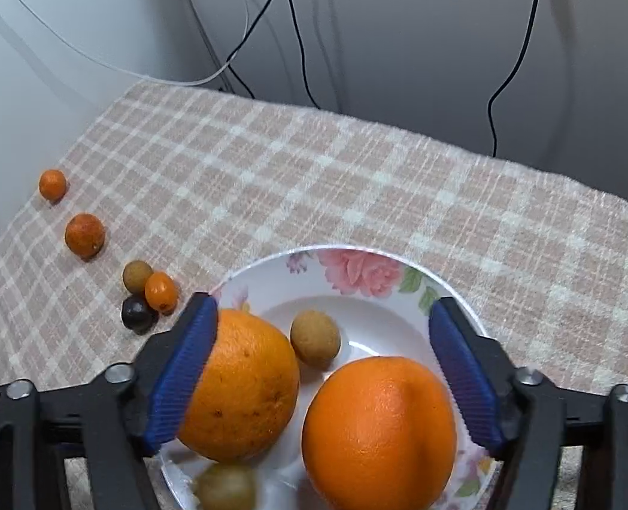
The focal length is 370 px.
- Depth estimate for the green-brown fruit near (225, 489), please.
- 14cm.
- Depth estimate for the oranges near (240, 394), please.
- 14cm.
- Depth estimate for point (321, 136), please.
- 30cm.
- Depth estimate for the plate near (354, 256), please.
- 20cm.
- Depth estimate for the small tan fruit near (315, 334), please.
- 19cm.
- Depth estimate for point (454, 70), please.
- 35cm.
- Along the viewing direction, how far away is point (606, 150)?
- 30cm.
